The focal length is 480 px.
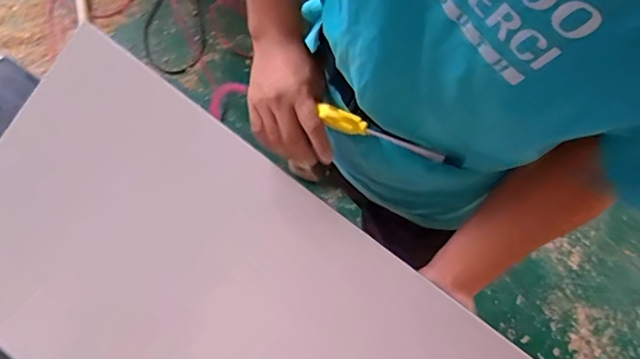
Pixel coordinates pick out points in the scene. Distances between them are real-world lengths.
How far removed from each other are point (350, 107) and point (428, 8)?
0.635 feet

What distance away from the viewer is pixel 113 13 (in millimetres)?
1630

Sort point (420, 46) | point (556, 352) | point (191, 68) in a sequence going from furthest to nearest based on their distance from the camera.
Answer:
point (191, 68)
point (556, 352)
point (420, 46)

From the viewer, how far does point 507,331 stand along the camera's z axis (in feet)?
4.65

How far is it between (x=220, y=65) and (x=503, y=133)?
4.518 ft

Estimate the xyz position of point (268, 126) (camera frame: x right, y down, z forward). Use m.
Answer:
(-0.056, -0.058, 0.518)

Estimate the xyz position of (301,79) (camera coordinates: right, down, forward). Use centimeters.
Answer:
(-1.9, -10.5, 50.3)

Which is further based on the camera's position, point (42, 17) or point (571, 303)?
point (42, 17)

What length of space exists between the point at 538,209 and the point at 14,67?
2.403ft

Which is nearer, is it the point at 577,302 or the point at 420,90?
the point at 420,90

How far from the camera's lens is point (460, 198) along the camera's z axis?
0.56 metres

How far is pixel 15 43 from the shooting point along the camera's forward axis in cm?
157.0

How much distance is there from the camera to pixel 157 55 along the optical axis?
5.243ft

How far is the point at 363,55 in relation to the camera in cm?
39.4

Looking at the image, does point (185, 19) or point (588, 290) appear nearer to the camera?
point (588, 290)

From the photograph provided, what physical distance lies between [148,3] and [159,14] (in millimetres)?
83

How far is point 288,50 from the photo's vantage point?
1.665 ft

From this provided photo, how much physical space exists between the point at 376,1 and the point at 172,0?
1473 mm

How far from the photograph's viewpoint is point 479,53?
0.30 m

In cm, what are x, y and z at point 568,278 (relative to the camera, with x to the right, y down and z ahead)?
(76.0, 30.3, 146.0)

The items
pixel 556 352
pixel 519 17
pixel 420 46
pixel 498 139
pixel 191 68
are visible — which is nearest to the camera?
pixel 519 17

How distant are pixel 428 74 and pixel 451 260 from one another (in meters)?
0.26

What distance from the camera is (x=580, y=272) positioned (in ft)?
4.80
